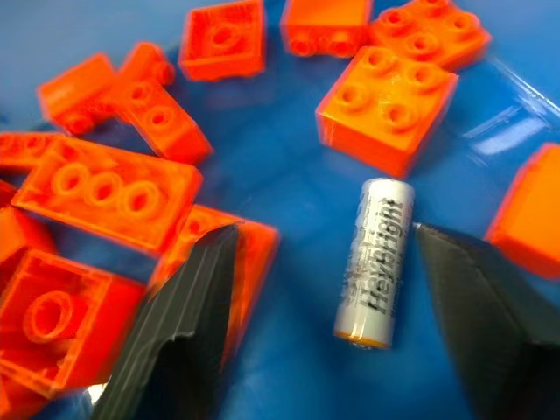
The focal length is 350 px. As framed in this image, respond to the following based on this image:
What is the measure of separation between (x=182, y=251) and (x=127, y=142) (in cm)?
6.2

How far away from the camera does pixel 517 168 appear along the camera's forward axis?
112 mm

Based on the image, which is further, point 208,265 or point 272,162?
point 272,162

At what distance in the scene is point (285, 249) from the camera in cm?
11.2

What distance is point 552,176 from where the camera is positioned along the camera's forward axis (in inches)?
3.69

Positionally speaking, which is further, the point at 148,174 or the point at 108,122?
the point at 108,122

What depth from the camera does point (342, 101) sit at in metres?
0.108

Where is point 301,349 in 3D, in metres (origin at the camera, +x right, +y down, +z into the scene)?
(0.007, 0.040, 0.099)

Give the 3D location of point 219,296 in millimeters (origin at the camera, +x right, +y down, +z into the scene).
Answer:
(-12, 19, 75)

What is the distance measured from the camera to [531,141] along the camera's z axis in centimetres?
11.5

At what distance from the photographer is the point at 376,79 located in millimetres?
113

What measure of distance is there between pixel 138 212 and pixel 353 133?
7.2 centimetres

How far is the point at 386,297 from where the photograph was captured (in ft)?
0.308

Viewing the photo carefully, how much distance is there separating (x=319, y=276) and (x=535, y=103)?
0.098m

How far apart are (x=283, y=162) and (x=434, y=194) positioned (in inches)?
2.08

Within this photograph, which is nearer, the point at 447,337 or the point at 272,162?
the point at 447,337

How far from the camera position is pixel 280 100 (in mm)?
138

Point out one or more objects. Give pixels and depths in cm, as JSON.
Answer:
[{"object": "batteries", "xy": [374, 260], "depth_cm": 9.7}]
